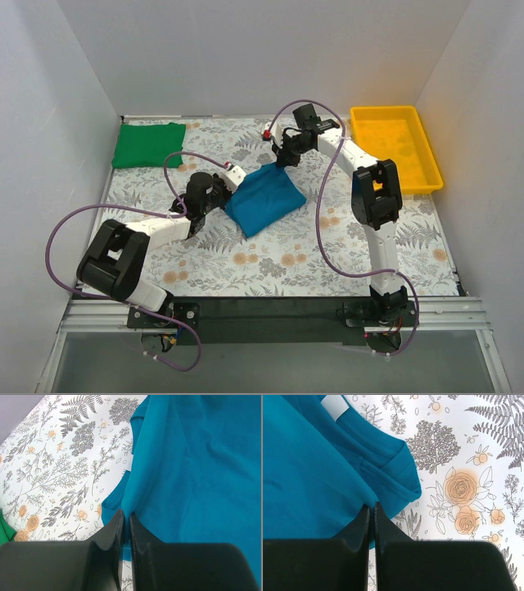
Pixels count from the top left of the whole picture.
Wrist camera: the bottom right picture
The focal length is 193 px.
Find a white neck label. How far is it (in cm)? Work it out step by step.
Pixel: (334, 404)
Endpoints: (326, 410), (343, 398)
Span in pixels = √((343 − 326)² + (410 − 398)²) = 21 px
Physical span ≈ 2.2 cm
Distance = focal length × physical span ÷ span in pixels = 193 × 2.2 ÷ 21 = 20.2 cm
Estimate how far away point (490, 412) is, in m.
0.22
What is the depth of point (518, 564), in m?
0.23
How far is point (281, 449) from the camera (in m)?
0.19
